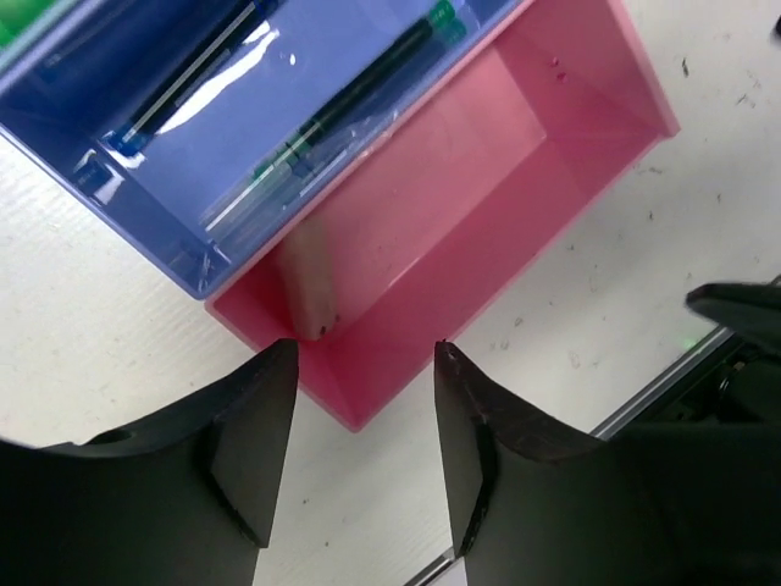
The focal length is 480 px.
[request] How far forward until the jaws are level with the pink tray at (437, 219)?
[reply] Approximately 97 mm
[request] What lateral correction lines the TCP up with the pink tray?
[reply] 32 mm right
